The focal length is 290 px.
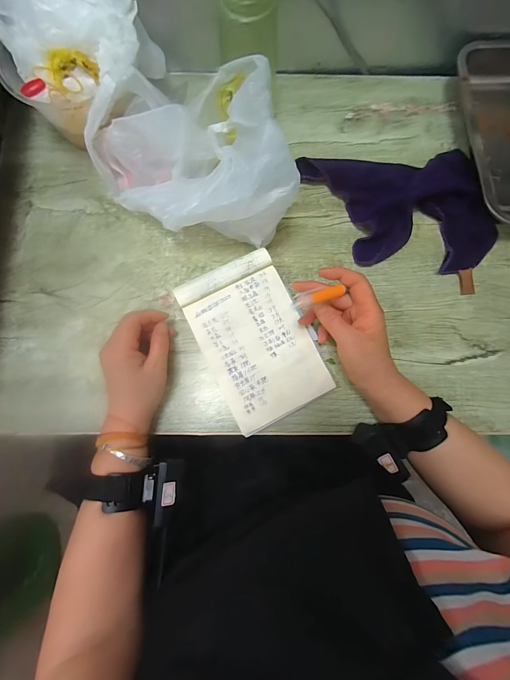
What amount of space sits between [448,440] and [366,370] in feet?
0.368

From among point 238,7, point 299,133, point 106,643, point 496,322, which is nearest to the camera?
point 106,643

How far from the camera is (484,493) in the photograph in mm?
291

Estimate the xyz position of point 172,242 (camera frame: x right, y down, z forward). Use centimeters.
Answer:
(-11.4, -13.5, 40.8)

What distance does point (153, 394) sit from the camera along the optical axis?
0.324 metres

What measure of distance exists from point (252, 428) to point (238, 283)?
180mm

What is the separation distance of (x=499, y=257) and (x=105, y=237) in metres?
0.550

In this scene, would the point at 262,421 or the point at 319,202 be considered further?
the point at 319,202

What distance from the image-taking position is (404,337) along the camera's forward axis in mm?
388

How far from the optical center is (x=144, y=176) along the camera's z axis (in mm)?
387

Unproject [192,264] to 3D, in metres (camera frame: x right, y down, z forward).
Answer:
(-0.085, -0.103, 0.403)

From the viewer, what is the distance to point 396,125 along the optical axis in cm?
45.7

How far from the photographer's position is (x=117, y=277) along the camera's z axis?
0.399 m

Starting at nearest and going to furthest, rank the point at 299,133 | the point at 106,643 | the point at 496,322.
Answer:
the point at 106,643, the point at 496,322, the point at 299,133

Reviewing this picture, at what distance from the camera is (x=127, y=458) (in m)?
0.306

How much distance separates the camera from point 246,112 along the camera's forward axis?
1.003ft

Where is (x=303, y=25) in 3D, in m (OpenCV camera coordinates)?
(0.069, -0.446, 0.418)

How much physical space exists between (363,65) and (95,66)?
39.1 cm

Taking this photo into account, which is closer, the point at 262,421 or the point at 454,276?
the point at 262,421

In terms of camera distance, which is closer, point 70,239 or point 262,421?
point 262,421

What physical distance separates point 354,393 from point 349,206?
0.853 feet

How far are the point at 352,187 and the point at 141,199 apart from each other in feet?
0.923

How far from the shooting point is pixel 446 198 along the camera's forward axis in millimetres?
399
